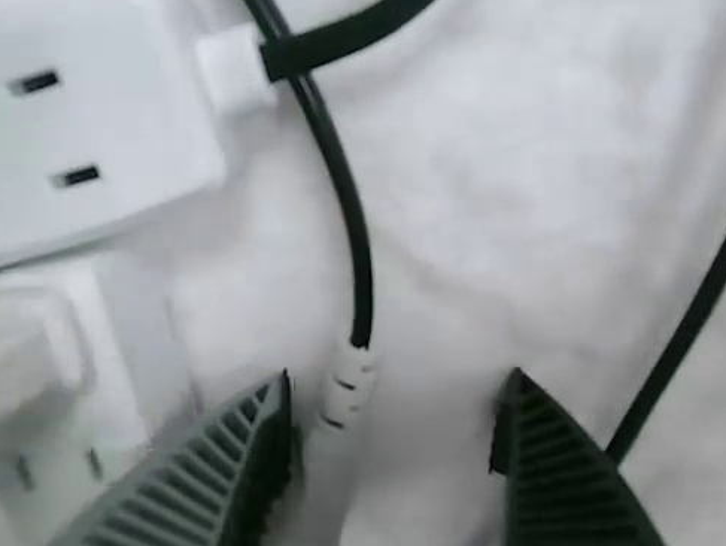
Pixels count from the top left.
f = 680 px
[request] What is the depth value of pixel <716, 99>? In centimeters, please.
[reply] 9.7
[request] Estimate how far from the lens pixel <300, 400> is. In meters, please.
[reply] 0.118
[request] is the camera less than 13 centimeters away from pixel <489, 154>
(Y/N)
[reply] Y
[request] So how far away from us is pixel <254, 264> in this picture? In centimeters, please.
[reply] 10.5
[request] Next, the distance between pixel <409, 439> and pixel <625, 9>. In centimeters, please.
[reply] 7.5
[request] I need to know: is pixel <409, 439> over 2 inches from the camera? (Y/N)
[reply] Y
